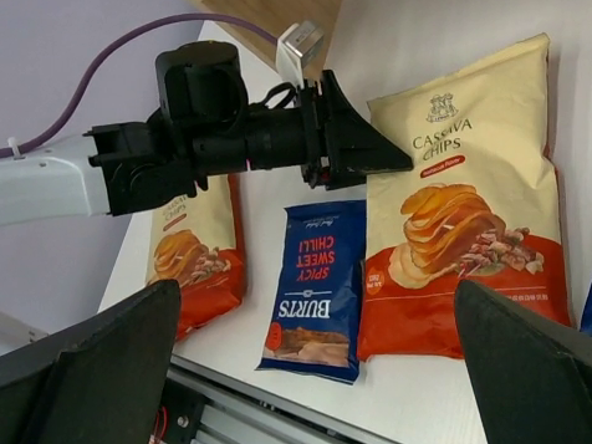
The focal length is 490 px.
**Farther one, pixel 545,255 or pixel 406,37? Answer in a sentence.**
Depth comparison of pixel 545,255 and pixel 406,37: the farther is pixel 406,37.

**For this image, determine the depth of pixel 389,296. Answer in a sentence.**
Looking through the camera, pixel 389,296 is about 0.433 m away.

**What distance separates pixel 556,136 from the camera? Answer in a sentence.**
The range from the camera to pixel 556,136 is 0.418 m.

